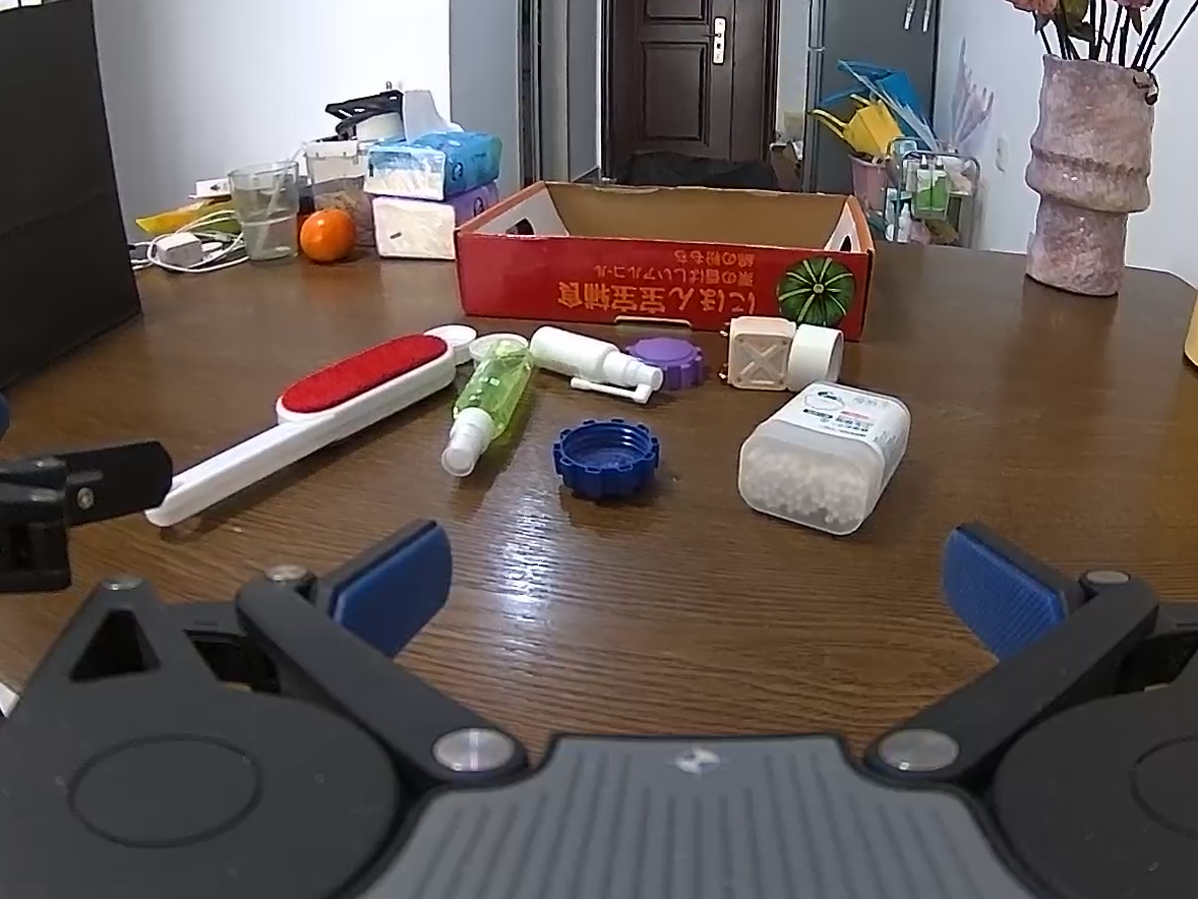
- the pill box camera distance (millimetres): 346
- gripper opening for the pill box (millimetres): 70
